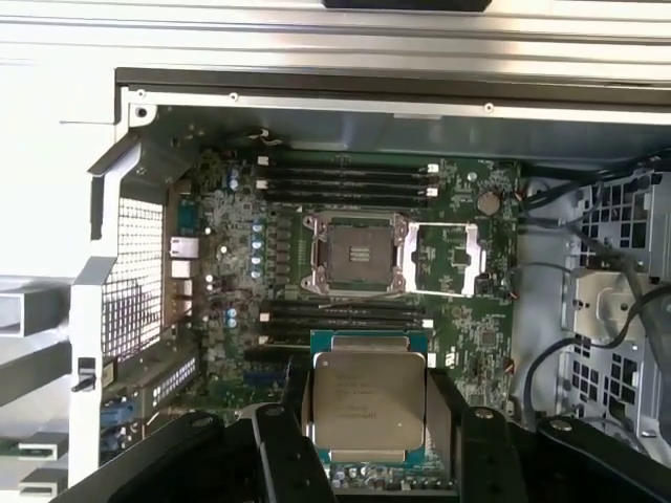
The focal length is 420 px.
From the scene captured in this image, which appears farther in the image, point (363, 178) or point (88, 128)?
point (363, 178)

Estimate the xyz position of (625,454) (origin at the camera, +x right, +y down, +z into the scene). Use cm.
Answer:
(6.5, 4.4, 9.2)

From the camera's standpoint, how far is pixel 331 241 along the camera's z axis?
37.2 cm

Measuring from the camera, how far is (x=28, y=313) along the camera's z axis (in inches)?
14.25

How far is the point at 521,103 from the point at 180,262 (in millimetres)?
275

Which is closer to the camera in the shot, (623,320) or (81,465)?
(81,465)

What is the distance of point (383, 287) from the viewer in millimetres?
374

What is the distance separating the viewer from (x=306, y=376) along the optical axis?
14.3 centimetres

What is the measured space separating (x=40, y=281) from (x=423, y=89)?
393mm

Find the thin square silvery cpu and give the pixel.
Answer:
(369, 398)

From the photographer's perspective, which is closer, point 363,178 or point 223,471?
point 223,471

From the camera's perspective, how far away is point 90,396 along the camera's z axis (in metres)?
0.23

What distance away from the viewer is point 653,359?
293 mm

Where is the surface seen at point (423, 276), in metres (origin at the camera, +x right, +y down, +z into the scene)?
(0.078, 0.018, 0.375)

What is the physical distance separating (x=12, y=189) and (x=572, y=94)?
47.4 centimetres

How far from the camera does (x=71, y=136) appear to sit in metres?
0.22

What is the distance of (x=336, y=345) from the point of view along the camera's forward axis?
0.16m

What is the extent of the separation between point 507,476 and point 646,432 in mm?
303
